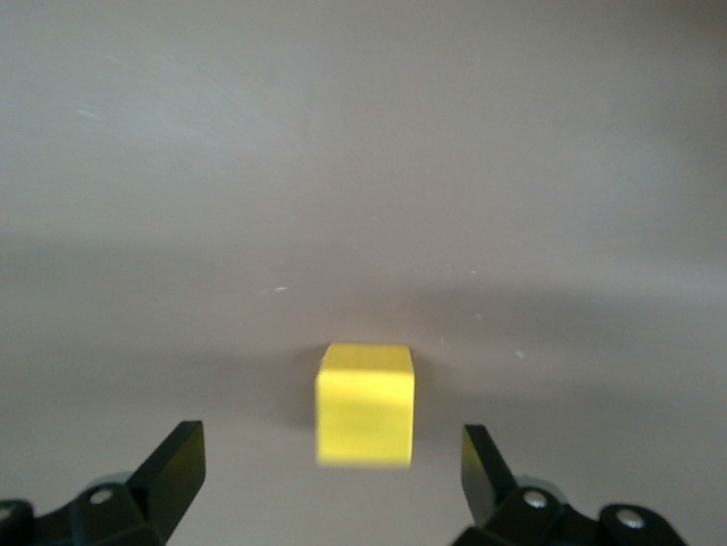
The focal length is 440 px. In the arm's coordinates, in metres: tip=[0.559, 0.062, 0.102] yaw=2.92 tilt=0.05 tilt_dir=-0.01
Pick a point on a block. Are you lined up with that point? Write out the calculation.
Block: at (365, 404)
Going straight down, the gripper lands at: (349, 377)
Offset right in the image ≈ 0.008 m
Offset up in the image ≈ -0.014 m
Image right, in the arm's axes = (cos(yaw), sin(yaw)) = (cos(2.92), sin(2.92)) = (-0.976, 0.220)
Image up, in the arm's axes = (-sin(yaw), cos(yaw)) = (-0.220, -0.976)
Move = offset right * image right + offset up * image up = 0.008 * (-0.976, 0.220) + (-0.014) * (-0.220, -0.976) = (-0.005, 0.015) m
Target = tip + move = (0.559, 0.062) + (-0.005, 0.015) = (0.554, 0.077) m
Length of the move = sqrt((-0.005)^2 + 0.015^2) = 0.016 m
Lined up (within 0.02 m)? 0.016 < 0.02, so yes
